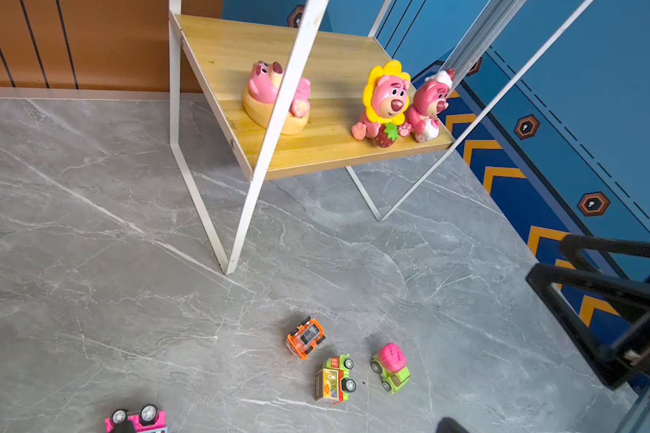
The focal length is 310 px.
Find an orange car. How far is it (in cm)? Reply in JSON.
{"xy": [306, 337], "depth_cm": 34.4}
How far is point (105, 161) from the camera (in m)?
0.389
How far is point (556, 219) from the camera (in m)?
0.650
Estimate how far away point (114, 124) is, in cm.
42.0
